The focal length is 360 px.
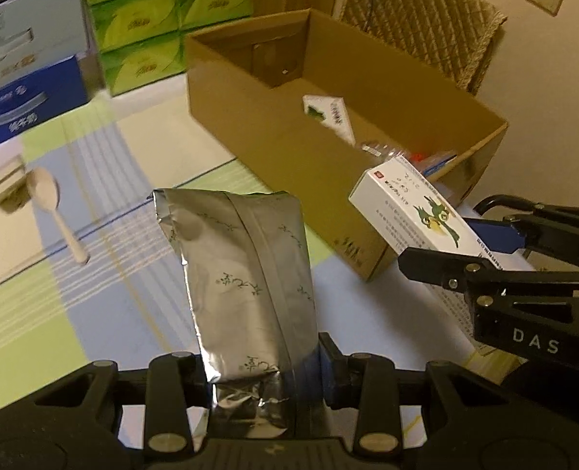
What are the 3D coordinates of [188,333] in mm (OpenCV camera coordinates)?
(-86, 83, 292)

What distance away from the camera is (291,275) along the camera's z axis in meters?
0.13

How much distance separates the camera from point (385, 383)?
0.274 ft

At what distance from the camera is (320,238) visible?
367mm

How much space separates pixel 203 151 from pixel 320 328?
0.26 m

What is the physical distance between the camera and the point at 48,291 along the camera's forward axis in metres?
0.29

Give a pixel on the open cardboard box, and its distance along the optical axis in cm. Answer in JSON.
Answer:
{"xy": [256, 88], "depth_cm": 31.2}

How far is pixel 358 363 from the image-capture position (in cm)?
10.1

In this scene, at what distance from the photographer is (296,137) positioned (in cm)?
30.7

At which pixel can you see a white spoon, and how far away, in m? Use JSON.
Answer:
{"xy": [51, 205], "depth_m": 0.351}

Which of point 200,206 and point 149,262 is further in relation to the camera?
point 149,262

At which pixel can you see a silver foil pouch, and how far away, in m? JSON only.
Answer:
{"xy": [242, 277], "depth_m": 0.114}

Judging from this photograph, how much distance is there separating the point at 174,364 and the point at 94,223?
1.034 feet

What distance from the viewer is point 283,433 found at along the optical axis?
9.7 cm

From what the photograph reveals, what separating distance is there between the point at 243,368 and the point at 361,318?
23.6 cm

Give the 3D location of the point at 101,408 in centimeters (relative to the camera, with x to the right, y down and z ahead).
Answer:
(-4.3, 4.0, 6.8)

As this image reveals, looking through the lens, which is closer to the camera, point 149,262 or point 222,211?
point 222,211

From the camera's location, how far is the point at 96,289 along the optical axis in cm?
30.4

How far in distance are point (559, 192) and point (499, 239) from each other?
2.413ft

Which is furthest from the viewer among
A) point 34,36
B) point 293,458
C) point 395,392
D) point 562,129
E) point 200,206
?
point 562,129
